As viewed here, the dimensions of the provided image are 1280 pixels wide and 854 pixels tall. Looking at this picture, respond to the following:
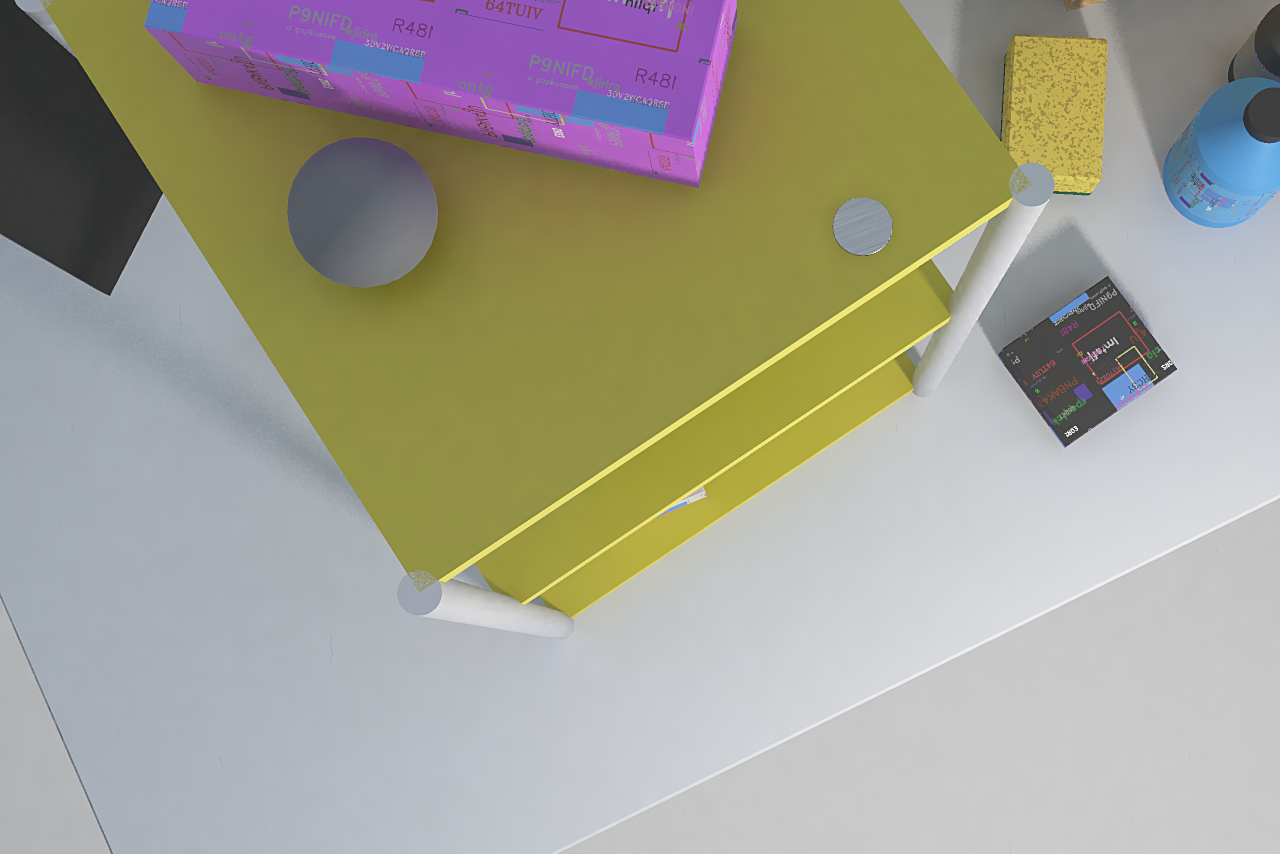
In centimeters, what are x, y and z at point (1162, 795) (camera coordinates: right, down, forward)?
(56.4, 39.8, 208.1)

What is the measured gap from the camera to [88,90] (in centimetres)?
102.0

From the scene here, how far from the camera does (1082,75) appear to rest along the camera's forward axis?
4.071 feet

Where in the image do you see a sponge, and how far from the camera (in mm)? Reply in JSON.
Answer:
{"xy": [1056, 107], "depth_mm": 1239}

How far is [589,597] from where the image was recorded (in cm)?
124.2

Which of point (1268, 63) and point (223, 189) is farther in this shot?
point (1268, 63)

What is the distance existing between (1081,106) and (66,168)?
629mm

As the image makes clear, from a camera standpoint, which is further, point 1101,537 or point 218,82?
point 1101,537

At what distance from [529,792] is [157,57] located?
619 mm

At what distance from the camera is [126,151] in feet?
3.600

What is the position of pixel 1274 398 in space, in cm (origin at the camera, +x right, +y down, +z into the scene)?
(41.0, -1.8, 124.6)

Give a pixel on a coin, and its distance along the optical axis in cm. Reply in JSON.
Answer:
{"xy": [862, 226], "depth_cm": 74.7}

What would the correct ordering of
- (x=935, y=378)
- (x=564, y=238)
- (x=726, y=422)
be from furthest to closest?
(x=935, y=378)
(x=726, y=422)
(x=564, y=238)

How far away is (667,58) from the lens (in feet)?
2.271

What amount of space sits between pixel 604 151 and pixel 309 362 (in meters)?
0.143

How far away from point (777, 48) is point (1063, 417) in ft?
1.740

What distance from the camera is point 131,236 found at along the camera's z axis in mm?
1156

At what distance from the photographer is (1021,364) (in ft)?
4.034

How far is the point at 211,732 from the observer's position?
4.144 ft
